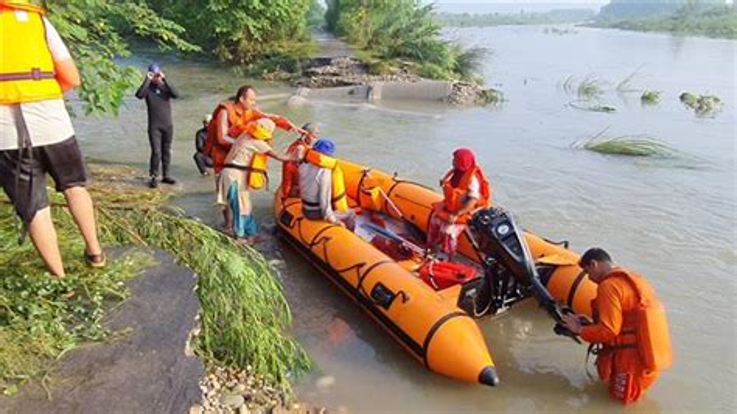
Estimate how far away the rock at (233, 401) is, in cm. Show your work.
Edges: (220, 401), (244, 401)
Actual size ~ 12.6 cm
Apparent size = 244 - 220 = 24 px
Focal length ~ 610 px
Depth = focal length * actual size / apparent size = 610 * 12.6 / 24 = 320.2 cm
